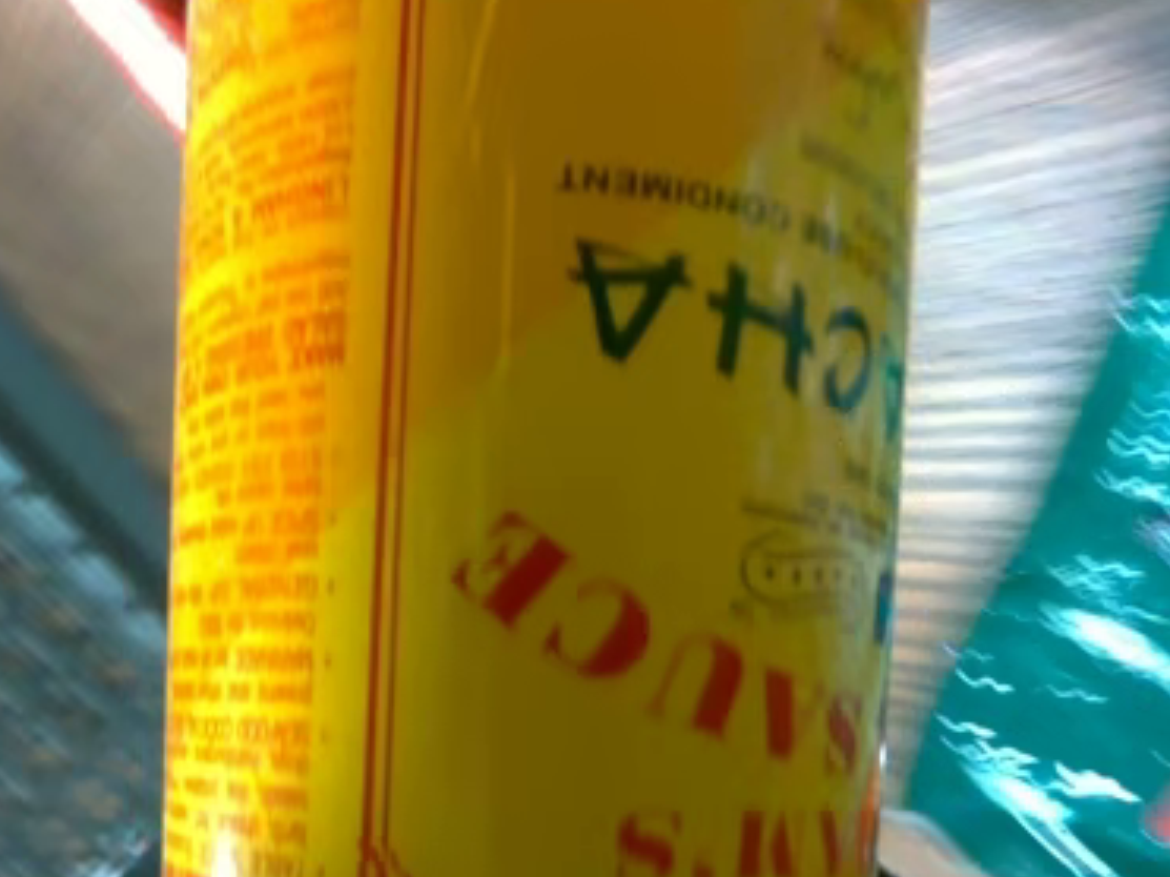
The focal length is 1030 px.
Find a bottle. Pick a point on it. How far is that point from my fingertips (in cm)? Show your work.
Where the fingertips would meet: pixel (514, 843), depth ≈ 9.5 cm
Bottle: pixel (559, 105), depth ≈ 5.9 cm
Ahead = object depth - fingertip depth = 5.9 - 9.5 = -3.6 cm
Right of the fingertips ≈ 0.3 cm
Down from the fingertips ≈ -5.6 cm
Distance = √(ahead² + right² + down²) = √((-3.6)² + 0.3² + (-5.6)²) = 6.7 cm
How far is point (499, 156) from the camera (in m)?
0.059
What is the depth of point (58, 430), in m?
0.454
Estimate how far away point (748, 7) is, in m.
0.061
